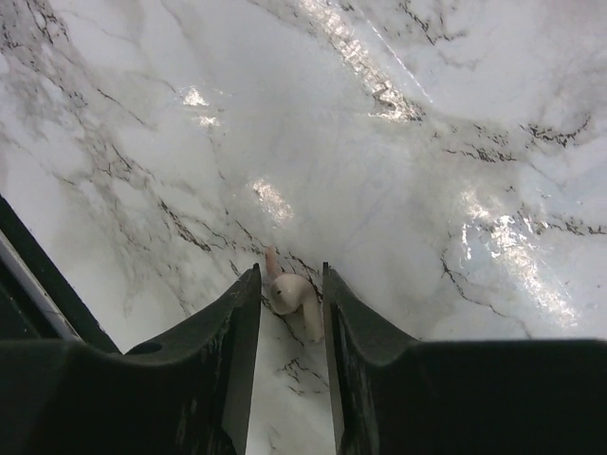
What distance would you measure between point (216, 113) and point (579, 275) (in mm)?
152

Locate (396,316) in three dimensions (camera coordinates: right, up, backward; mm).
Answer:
(37, -35, -150)

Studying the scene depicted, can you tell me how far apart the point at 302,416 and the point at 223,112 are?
0.136m

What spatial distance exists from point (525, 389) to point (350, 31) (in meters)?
0.136

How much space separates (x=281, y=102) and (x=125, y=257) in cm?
10.0

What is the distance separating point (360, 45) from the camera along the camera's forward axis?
0.448 feet

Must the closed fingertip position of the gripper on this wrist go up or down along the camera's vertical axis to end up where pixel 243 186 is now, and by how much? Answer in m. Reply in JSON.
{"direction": "up", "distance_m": 0.037}

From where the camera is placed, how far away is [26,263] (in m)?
0.183

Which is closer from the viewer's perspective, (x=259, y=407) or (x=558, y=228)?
(x=558, y=228)

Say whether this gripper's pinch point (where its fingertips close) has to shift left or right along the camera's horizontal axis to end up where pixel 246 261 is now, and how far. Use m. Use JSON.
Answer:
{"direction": "left", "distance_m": 0.020}

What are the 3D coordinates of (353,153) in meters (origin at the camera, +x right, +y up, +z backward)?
(0.018, 0.029, -0.143)

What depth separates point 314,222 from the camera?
0.495 ft

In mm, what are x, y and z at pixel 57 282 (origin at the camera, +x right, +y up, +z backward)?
(-122, -26, -181)

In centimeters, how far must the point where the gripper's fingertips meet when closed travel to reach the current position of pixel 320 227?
2.3

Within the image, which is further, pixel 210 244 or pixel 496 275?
pixel 210 244

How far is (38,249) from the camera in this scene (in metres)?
0.180

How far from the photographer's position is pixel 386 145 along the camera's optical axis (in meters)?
0.141

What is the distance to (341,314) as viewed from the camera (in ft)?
0.318

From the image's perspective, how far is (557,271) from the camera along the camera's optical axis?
136 millimetres

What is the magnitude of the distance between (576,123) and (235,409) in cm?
14.2

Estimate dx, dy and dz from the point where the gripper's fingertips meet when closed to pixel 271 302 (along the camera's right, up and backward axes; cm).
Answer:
(-0.9, -1.2, -1.1)

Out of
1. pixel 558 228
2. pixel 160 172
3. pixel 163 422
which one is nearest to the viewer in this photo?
pixel 163 422

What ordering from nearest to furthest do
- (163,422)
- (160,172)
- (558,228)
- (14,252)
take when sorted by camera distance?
1. (163,422)
2. (558,228)
3. (160,172)
4. (14,252)

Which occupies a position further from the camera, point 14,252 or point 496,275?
point 14,252

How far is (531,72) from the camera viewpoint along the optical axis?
0.418 ft

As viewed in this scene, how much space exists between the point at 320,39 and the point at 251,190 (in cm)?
6.3

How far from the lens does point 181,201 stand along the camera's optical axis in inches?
6.32
